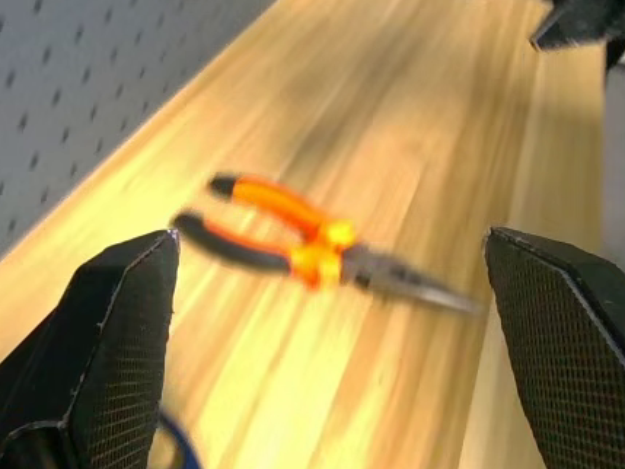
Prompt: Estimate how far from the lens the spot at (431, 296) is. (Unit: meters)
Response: Roughly 0.290 m from the viewpoint.

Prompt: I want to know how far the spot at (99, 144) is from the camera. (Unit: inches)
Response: That's 12.7 in.

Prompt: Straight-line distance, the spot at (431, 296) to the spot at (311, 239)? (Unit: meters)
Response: They're about 0.069 m apart.

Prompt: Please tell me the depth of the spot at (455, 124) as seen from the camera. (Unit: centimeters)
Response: Estimated at 39.7 cm.

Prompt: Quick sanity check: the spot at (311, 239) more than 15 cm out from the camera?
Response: yep

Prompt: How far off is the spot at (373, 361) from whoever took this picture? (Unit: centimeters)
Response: The spot at (373, 361) sits about 26.9 cm away.

